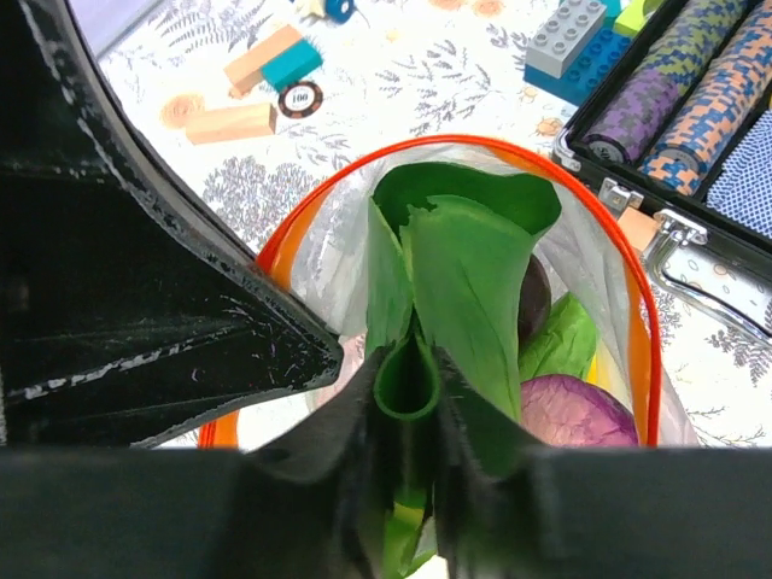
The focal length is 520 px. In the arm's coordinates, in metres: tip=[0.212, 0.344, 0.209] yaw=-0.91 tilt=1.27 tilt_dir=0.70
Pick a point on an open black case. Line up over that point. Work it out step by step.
Open black case: at (767, 255)
Going straight down, the gripper lands at: (409, 359)
Error right in the image ≈ 0.193 m
Error up in the image ≈ 0.102 m
Image right, in the arm's axes = (cos(yaw), sin(yaw)) = (cos(-0.91), sin(-0.91)) = (0.614, -0.790)
Image up, in the arm's axes = (-sin(yaw), cos(yaw)) = (0.790, 0.614)
Move = error right · image right + error up · image up = 0.193 · (0.614, -0.790) + 0.102 · (0.790, 0.614) = (0.199, -0.090) m
Target = tip + move = (0.212, 0.344) + (0.199, -0.090) = (0.411, 0.254) m
Length of the move = √(0.199² + (-0.090)²) = 0.218 m
Already lined up (within 0.02 m)? 0.218 ≥ 0.02, so no
